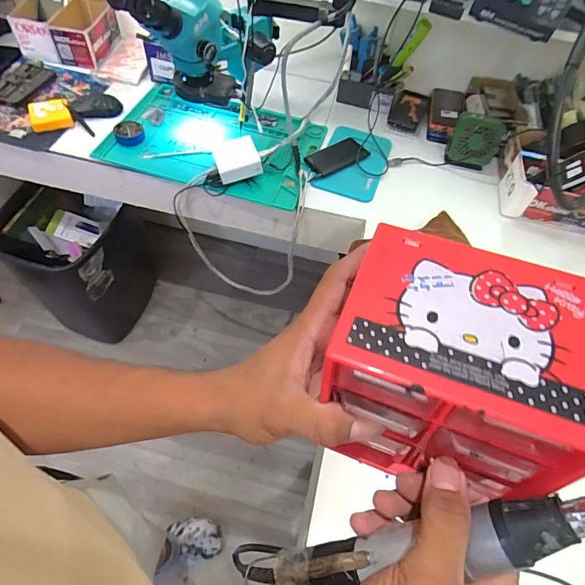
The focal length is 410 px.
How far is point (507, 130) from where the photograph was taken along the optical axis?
33.87 inches

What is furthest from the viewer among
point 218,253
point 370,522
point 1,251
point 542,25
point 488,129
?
point 218,253

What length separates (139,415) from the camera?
296 mm

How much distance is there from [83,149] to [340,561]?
2.930 ft

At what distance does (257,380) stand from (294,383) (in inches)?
1.09

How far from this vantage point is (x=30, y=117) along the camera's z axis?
85.8 centimetres

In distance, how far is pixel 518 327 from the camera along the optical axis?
0.632ft

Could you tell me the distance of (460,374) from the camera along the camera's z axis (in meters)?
0.18

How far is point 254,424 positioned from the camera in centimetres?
25.1

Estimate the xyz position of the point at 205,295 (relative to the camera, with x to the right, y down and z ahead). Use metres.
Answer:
(-0.343, 0.012, 1.613)

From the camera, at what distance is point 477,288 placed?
0.679ft

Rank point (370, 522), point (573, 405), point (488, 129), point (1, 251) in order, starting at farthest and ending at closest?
point (1, 251) > point (488, 129) > point (370, 522) > point (573, 405)

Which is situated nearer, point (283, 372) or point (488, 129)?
point (283, 372)

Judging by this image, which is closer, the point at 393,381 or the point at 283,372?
the point at 393,381

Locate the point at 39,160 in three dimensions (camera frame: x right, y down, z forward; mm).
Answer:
(-527, -275, 856)

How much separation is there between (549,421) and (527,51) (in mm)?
986

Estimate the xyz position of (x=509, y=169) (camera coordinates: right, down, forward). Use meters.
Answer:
(0.440, -0.250, 0.822)

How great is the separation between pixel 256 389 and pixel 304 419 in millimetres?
44

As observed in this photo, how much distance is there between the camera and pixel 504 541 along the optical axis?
196 millimetres

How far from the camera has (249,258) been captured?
1807mm

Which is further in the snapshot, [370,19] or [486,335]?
[370,19]

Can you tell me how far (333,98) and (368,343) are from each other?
0.93 metres

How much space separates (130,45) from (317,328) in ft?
3.59
